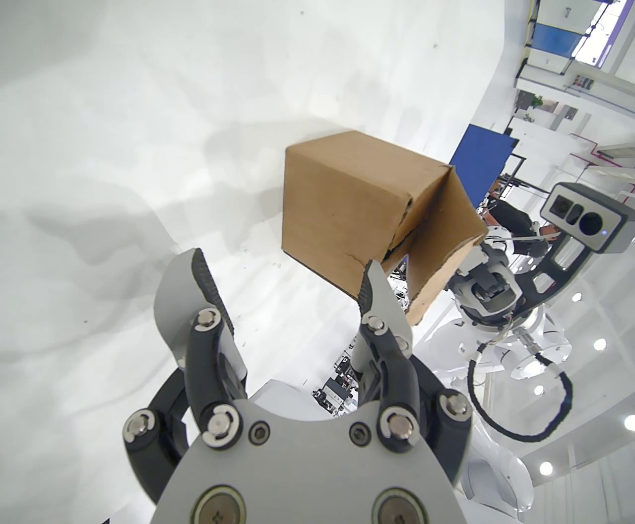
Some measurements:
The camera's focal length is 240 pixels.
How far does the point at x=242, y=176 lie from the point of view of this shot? approx. 12.7 cm
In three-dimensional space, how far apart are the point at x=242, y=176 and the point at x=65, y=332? approx. 10.8 cm
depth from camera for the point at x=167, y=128 approx. 8.6 cm
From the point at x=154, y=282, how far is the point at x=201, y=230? approx. 3.5 cm
